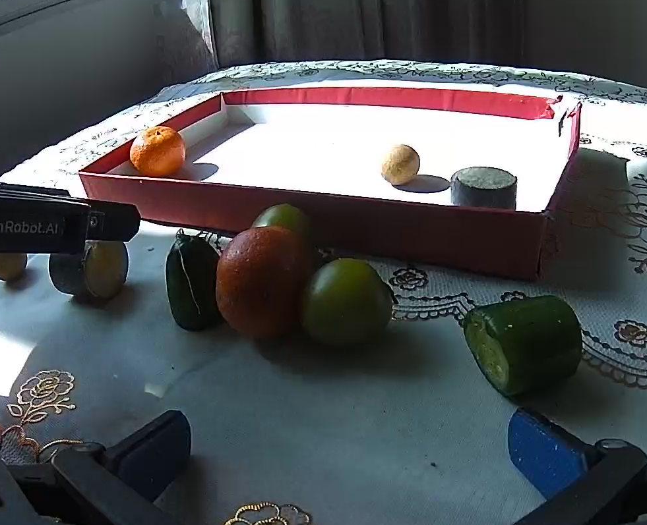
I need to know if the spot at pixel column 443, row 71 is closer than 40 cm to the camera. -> no
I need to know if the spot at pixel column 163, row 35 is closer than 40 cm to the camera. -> no
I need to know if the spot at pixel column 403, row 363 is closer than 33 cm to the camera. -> yes
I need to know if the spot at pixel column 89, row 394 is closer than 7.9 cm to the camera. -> no
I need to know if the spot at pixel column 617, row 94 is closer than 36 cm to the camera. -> no
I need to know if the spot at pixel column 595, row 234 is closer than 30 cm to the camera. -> yes
